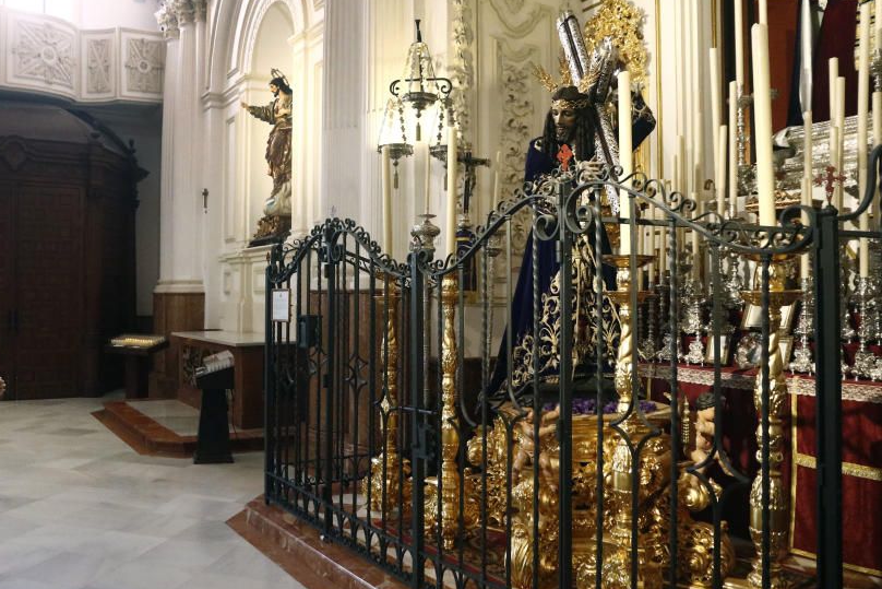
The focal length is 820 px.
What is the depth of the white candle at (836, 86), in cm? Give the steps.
Edge pixels: (836, 57), (836, 122)
Real size ≈ 30.2 cm
Size in pixels = 122 − 57 = 65 px
Distance from the camera = focal length × real size / size in pixels = 820 × 30.2 / 65 = 381.0 cm
